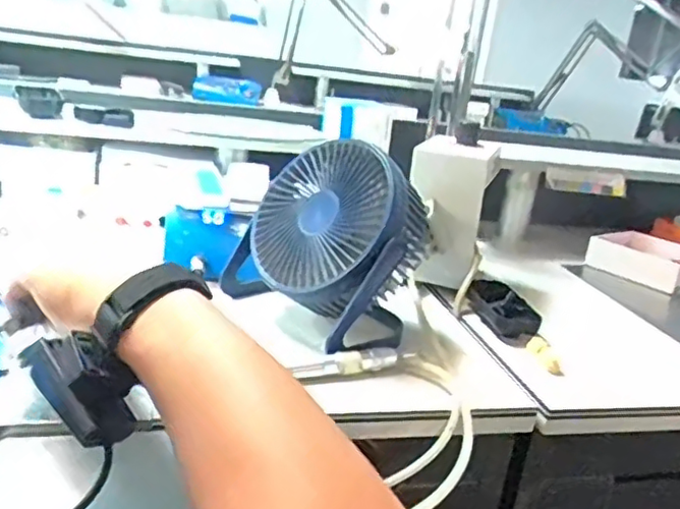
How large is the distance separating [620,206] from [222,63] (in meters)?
1.494

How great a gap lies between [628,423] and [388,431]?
0.228 meters

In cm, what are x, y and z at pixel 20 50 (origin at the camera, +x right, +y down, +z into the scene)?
(-103.0, -65.9, 206.9)

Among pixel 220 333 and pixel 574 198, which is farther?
pixel 574 198

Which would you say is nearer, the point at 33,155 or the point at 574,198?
the point at 33,155

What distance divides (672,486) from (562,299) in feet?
0.834

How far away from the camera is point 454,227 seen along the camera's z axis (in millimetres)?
737

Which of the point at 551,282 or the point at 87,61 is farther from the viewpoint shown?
the point at 87,61

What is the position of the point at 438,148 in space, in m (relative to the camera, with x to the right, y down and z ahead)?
(0.124, -0.134, 0.809)

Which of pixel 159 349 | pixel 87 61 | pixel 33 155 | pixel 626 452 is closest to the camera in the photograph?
pixel 159 349

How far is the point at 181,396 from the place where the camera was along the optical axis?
0.314 meters

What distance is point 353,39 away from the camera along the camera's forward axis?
2.284 m

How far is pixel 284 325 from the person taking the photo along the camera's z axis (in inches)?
25.00

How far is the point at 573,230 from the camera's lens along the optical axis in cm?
111.8

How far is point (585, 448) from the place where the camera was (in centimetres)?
62.1

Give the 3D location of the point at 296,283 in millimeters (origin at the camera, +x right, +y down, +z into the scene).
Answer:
(-40, 27, 589)

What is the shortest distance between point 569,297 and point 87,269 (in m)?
0.588

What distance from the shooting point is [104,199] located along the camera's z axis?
823mm

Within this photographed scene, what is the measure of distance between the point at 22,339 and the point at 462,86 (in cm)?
61.2

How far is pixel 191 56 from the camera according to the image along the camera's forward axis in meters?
2.140

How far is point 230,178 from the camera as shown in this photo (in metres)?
0.793

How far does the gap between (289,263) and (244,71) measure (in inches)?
67.66

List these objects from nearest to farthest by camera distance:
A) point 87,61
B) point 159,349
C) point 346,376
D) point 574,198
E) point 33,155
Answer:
point 159,349
point 346,376
point 33,155
point 574,198
point 87,61
